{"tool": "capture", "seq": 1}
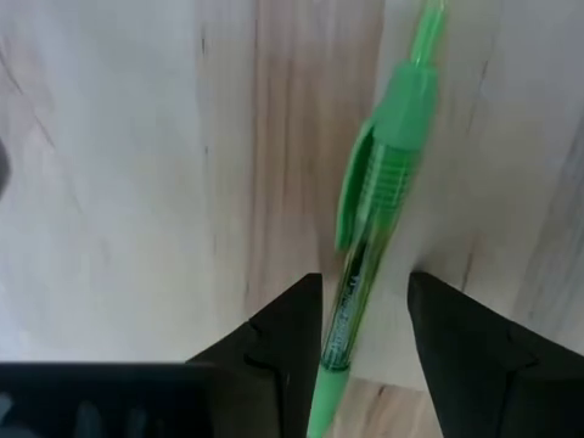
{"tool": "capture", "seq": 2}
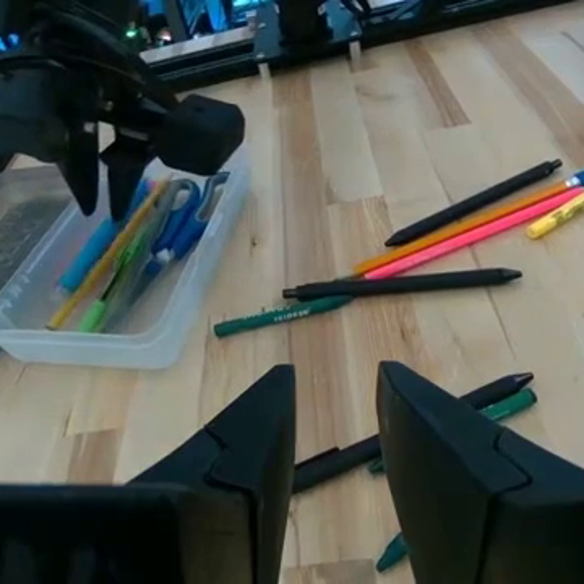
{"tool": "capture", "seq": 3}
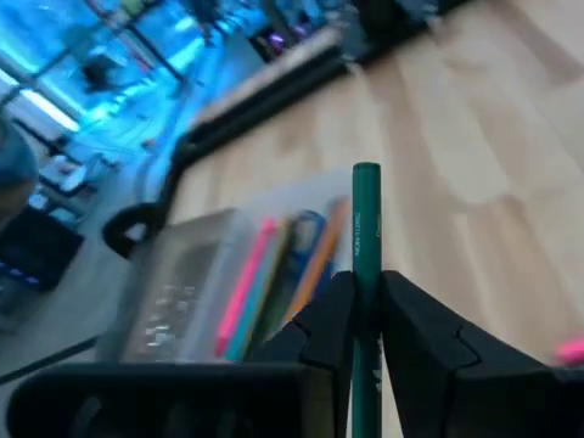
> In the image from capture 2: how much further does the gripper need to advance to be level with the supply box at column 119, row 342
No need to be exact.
Roughly 7 inches ahead of the tips.
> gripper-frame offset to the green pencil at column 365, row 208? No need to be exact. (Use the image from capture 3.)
0 inches to the left, 1 inch up and 0 inches back.
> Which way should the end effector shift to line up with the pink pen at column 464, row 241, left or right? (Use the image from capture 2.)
Right, that's it.
